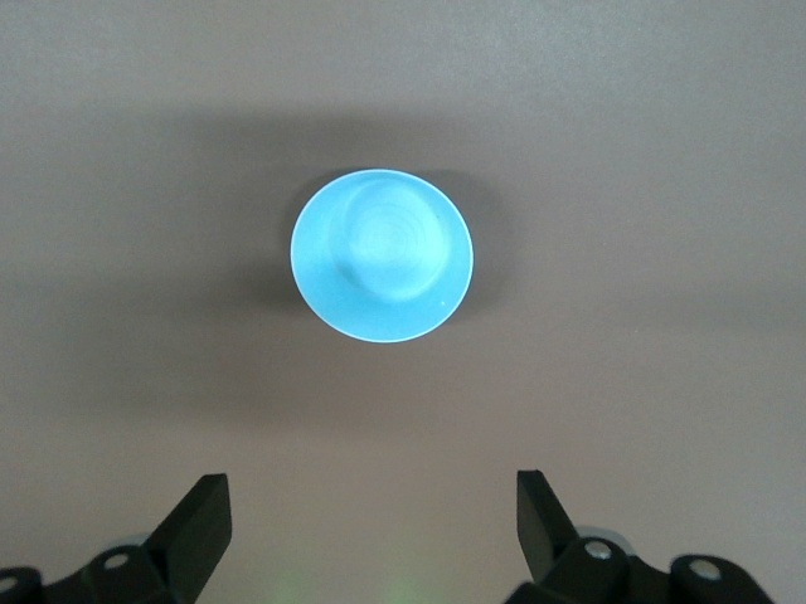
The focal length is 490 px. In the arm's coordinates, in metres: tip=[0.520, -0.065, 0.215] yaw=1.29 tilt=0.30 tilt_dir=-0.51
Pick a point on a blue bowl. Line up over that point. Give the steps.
Blue bowl: at (382, 254)
Spot straight below the gripper: (409, 267)
Gap right in the image ≈ -0.020 m
Gap up in the image ≈ 0.010 m
Image right, in the arm's axes = (cos(yaw), sin(yaw)) = (cos(1.29), sin(1.29)) = (0.277, 0.961)
Image up, in the arm's axes = (-sin(yaw), cos(yaw)) = (-0.961, 0.277)
Move = gap right × image right + gap up × image up = -0.020 × (0.277, 0.961) + 0.010 × (-0.961, 0.277) = (-0.015, -0.016) m
Goal = tip + move = (0.520, -0.065) + (-0.015, -0.016) = (0.505, -0.081) m
Distance to move = √((-0.015)² + (-0.016)²) = 0.022 m
Lined up before the move (within 0.02 m)? 0.022 ≥ 0.02, so no
